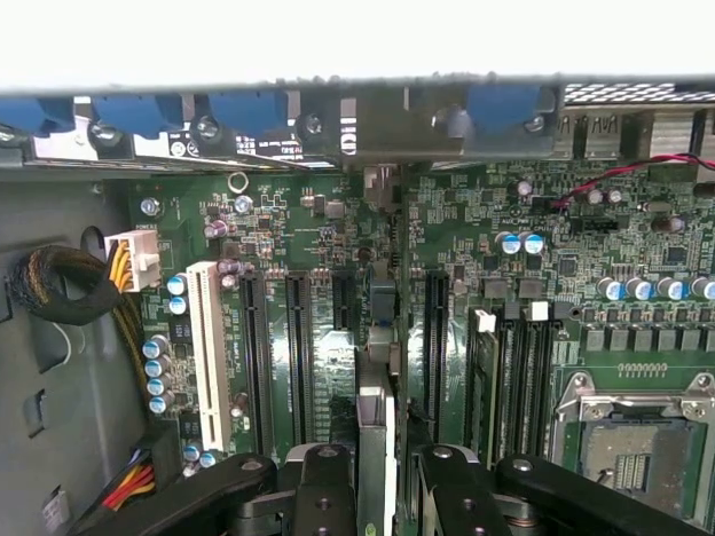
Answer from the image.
I want to know how far the green motherboard at [335, 241] is from the camera. -> approx. 7.8 inches
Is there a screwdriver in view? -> No, none is visible.
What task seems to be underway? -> Working on a computer's internal parts
The processor socket at [631, 443] — depth? -> approx. 8.3 inches
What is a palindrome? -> A palindrome is a word or phrase that reads the same forwards and backwards.
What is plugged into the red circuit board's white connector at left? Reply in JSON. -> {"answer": "A cable with yellow wires", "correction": "The circuit board is green, not red"}
